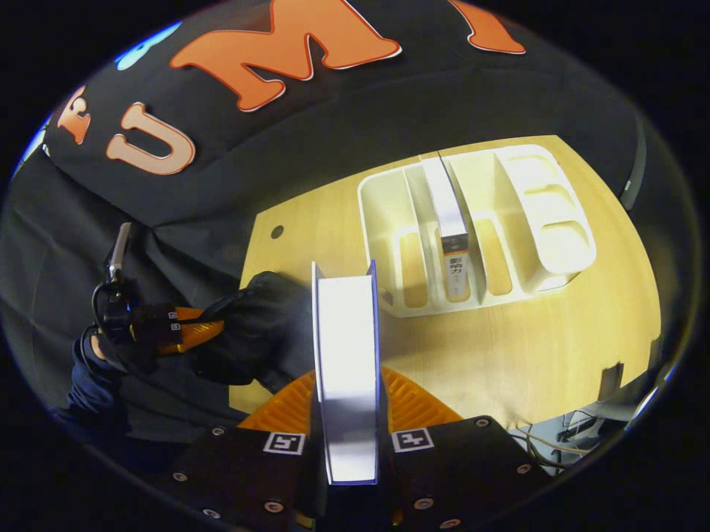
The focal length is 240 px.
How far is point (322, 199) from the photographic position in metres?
0.727

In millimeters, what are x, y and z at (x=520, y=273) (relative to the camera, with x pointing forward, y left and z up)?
(362, -306, -12)

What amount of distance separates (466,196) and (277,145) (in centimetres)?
46.8

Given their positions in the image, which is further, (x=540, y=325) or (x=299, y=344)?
(x=299, y=344)

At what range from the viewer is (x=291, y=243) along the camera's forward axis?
0.715 m

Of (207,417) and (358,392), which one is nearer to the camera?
(358,392)

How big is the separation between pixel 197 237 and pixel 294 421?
3.561ft

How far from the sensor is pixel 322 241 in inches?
25.74

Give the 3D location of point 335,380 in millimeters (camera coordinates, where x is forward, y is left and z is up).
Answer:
(115, 10, -70)

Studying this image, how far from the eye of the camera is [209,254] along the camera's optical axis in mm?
986

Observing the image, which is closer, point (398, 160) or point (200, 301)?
point (398, 160)

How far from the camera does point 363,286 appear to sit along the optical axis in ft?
0.441

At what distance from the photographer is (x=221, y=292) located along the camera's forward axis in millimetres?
987

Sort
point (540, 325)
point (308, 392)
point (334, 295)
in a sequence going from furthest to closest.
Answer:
point (540, 325) > point (334, 295) > point (308, 392)

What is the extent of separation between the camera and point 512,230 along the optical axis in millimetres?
363

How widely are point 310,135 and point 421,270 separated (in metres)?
0.448

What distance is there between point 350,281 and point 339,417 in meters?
0.090

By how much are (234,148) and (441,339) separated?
702 millimetres

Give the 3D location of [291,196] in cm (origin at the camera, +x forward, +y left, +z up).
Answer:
(78.5, 21.9, 27.7)

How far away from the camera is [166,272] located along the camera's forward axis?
779 mm

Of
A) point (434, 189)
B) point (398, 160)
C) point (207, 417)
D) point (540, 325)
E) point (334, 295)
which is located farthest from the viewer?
point (207, 417)

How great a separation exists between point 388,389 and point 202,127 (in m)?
0.647

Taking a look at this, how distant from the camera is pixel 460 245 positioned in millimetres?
255
